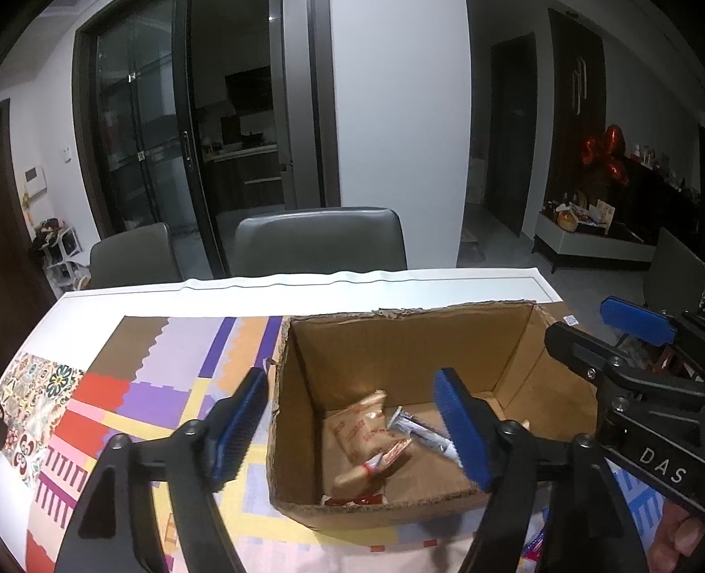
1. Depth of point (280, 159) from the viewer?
approx. 135.8 centimetres
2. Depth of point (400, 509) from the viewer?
approx. 10.7 centimetres
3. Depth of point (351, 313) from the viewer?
approx. 22.4 centimetres
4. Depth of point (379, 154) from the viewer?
approx. 111.8 centimetres
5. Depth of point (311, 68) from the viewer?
approx. 94.5 centimetres
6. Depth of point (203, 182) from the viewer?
approx. 126.8 centimetres
